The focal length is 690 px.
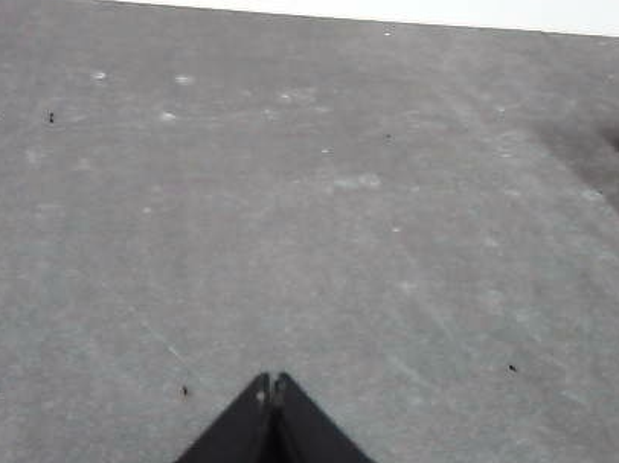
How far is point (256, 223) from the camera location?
384mm

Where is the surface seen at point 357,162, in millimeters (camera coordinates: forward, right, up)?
(465, 32, 46)

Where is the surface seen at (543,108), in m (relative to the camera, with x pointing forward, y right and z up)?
(0.599, 0.196, 0.103)

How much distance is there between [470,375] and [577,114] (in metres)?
0.365

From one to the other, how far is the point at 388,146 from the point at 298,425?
401 millimetres

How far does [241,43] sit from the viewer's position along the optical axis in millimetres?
630

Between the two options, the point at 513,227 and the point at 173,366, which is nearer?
the point at 173,366

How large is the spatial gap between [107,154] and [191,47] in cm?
21.2

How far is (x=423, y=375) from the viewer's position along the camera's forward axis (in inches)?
11.85

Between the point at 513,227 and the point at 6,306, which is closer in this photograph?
the point at 6,306

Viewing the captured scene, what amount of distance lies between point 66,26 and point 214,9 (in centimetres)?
16.1

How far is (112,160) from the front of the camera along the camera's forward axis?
1.370 ft

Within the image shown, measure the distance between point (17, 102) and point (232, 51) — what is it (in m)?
0.209

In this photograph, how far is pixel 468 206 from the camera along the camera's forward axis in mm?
436

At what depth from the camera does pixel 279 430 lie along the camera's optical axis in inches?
4.21

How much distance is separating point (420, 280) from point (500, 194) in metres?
0.127

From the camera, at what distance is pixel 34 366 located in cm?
27.0

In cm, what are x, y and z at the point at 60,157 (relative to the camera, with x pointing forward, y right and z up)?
(41.0, -14.9, 4.4)

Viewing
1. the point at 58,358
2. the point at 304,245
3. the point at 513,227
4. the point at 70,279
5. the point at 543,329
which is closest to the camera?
the point at 58,358

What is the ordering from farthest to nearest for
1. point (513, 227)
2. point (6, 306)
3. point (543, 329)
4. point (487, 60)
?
1. point (487, 60)
2. point (513, 227)
3. point (543, 329)
4. point (6, 306)

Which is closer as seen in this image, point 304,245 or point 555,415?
point 555,415

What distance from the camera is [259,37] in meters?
0.650

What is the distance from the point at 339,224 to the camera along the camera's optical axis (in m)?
0.395
